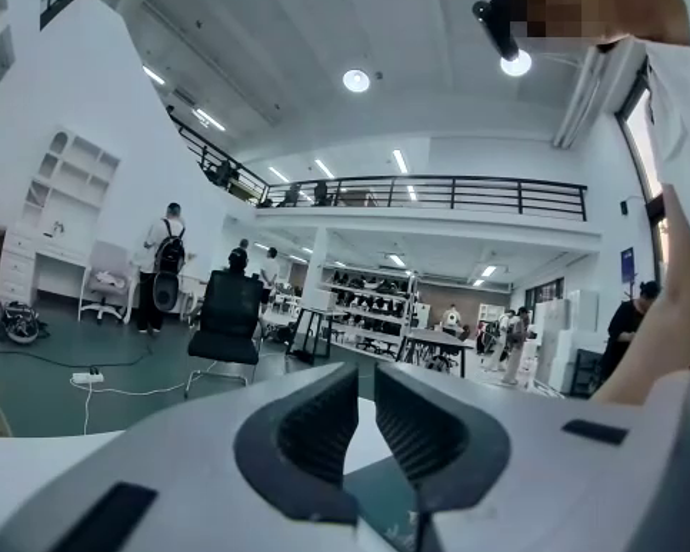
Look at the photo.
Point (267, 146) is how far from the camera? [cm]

637.3

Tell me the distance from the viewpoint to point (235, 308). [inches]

70.7

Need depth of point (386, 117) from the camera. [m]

4.496

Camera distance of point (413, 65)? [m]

3.253

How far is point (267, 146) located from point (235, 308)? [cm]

673.2

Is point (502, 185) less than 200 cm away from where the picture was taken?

no

